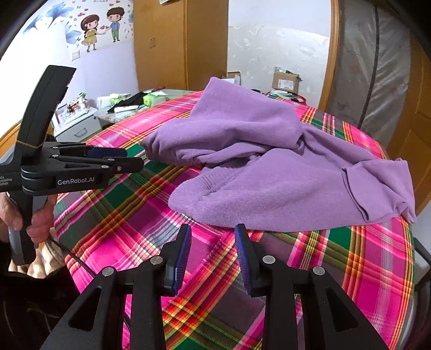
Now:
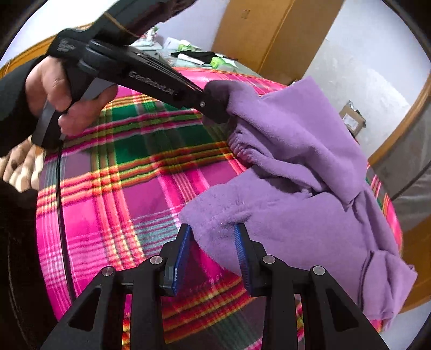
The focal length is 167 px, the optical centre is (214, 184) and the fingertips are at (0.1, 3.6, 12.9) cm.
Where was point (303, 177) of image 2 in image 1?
[244, 149]
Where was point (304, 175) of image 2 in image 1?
[244, 148]
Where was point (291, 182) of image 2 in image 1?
[239, 158]
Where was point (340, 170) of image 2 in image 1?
[270, 128]
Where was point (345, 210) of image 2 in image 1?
[300, 153]
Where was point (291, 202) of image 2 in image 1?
[247, 170]
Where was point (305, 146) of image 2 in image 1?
[228, 131]
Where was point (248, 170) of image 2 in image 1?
[204, 167]
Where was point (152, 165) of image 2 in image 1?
[139, 197]
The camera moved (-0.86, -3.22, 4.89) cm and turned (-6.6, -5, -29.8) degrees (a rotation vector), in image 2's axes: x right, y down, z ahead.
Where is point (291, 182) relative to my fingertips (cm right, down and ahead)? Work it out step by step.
Match in image 1: (239, 158)
Lens distortion: small
Corrected for the turn = (239, 158) rotated by (6.6, 5, 29.8) degrees = (269, 158)
Parallax in y = 158 - 182 = -24 px
Pixels from centre = 158 - 184 = -26 px
Depth = (focal length · move down - pixels from centre · move ahead) / parallax = (167 · (-3.22) - (-26) · 4.89) / (-24) = (-537.74 - (-127.14)) / (-24) = -410.6 / (-24) = 17.1 cm
Right of the camera ≈ 8.5 cm
Down from the camera ≈ -0.2 cm
From the fingertips = (right, down, depth) - fingertips = (8.5, -0.2, 17.1) - (0.1, 3.6, 12.9) = (8.4, -3.8, 4.2) cm
If I closed now, would that point be between the fingertips? no
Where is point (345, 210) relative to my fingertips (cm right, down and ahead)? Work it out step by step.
Match in image 1: (300, 153)
Lens distortion: too large to triangulate
Depth ≈ 16.0 cm
Right of the camera ≈ 16.4 cm
Down from the camera ≈ 3.3 cm
From the fingertips = (right, down, depth) - fingertips = (16.4, 3.3, 16.0) - (0.1, 3.6, 12.9) = (16.3, -0.3, 3.1) cm
If I closed now, would that point be between the fingertips? no
